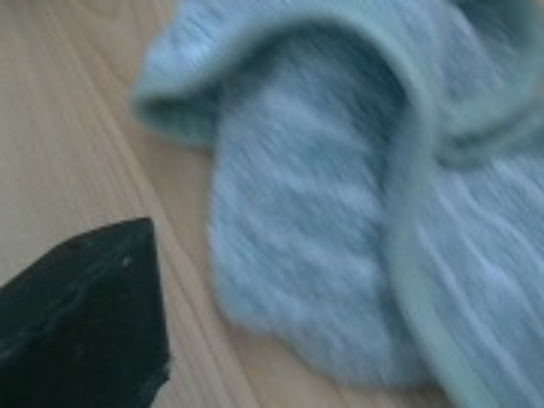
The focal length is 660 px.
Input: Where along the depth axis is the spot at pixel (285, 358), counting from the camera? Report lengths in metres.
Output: 0.170 metres
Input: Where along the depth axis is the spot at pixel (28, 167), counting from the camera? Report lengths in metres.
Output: 0.221 metres
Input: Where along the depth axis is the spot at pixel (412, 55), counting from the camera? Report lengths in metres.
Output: 0.133 metres
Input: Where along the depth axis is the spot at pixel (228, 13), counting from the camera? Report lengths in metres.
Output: 0.156 metres
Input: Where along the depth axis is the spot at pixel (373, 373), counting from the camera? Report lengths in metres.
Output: 0.158 metres
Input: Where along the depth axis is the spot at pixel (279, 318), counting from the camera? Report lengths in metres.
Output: 0.156 metres
